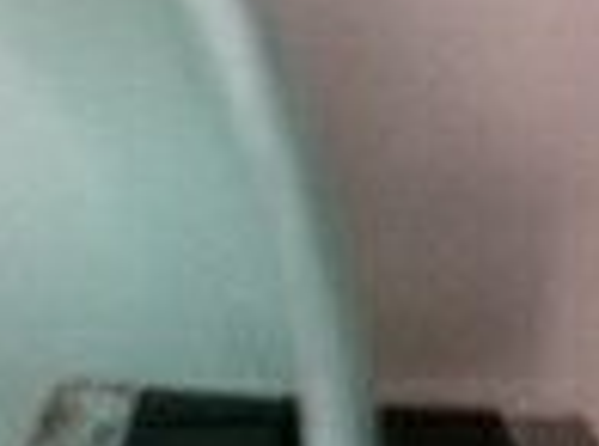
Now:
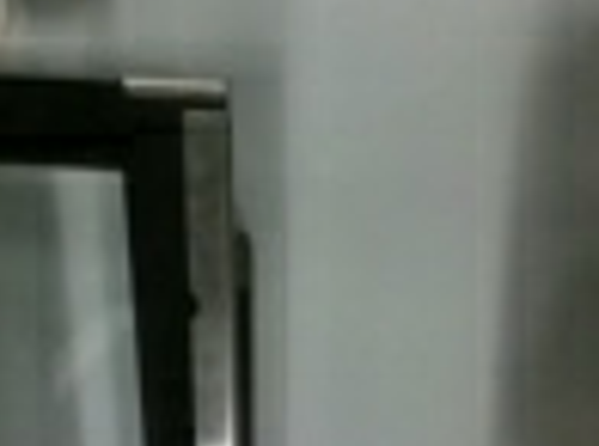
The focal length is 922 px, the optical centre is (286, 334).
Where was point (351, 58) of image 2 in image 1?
out of view
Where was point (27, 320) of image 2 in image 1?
out of view
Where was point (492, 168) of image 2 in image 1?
out of view
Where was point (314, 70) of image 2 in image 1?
out of view
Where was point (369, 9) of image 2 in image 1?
out of view
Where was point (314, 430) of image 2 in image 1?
out of view
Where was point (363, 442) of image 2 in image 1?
out of view
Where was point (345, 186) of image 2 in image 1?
out of view
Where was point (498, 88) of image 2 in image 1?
out of view
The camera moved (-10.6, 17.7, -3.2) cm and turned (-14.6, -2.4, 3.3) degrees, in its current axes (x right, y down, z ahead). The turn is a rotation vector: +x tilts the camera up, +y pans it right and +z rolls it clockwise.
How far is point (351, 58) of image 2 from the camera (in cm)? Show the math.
Match in image 1: out of view, so can't triangulate
Depth ~ 28.2 cm
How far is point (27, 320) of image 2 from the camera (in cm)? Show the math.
Match in image 1: out of view, so can't triangulate
Depth ~ 31.5 cm
